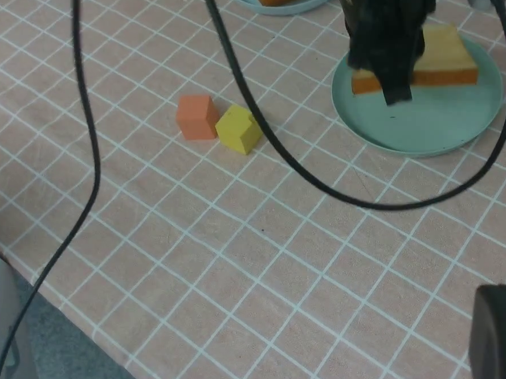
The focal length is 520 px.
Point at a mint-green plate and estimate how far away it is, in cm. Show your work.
Location: (422, 127)
Endpoints: (339, 114), (503, 87)
Apparent size = √((503 − 339)² + (114 − 87)²) = 166 px
Real size ≈ 17.9 cm
Depth = focal length × real size / apparent size = 520 × 17.9 / 166 = 56.1 cm
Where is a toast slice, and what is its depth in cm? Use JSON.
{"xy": [445, 68], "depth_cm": 50.5}
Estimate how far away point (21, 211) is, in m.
0.565
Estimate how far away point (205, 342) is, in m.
0.471
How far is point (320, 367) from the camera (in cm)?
45.0
